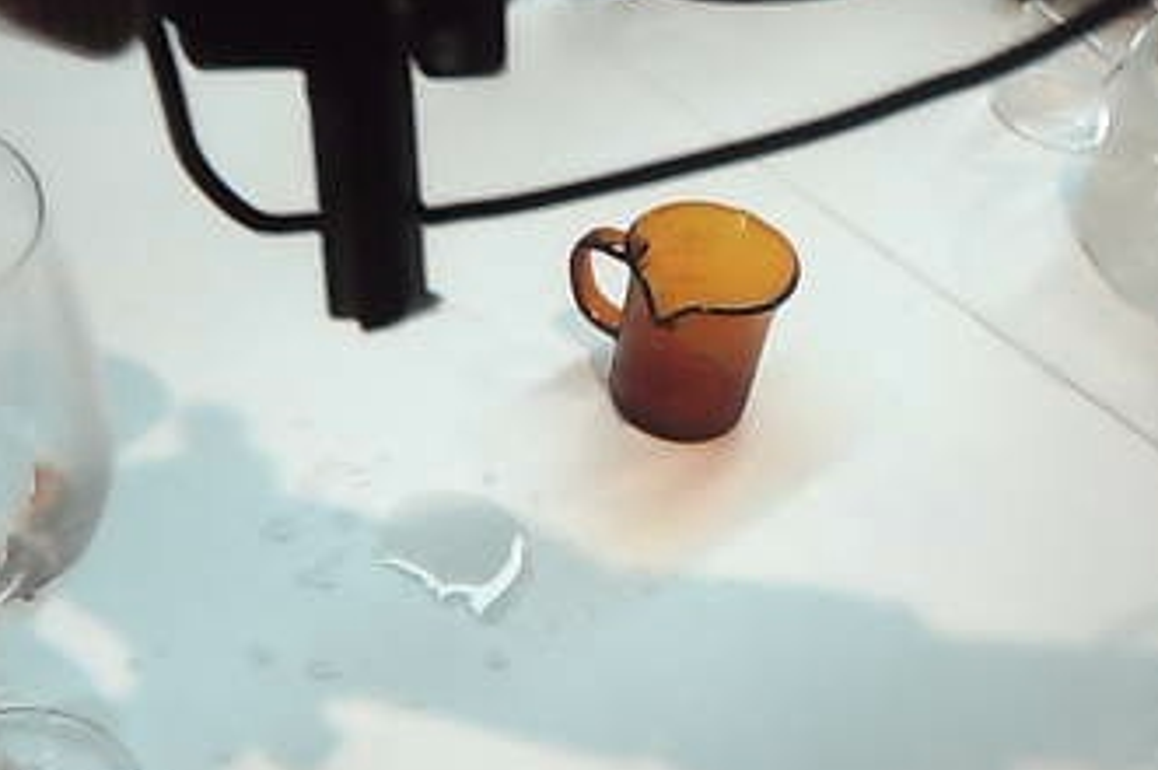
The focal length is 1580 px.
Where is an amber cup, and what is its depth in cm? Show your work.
Location: (715, 267)
Edge pixels: (660, 206), (735, 421)
Apparent span = sqrt((735 - 660)**2 + (421 - 206)**2) = 228 px
Actual span ~ 7.7 cm
Depth = focal length * actual span / apparent span = 1580 * 7.7 / 228 = 53.4 cm
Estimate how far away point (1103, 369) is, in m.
0.606
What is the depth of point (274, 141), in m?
0.630
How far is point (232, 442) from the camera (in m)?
0.524
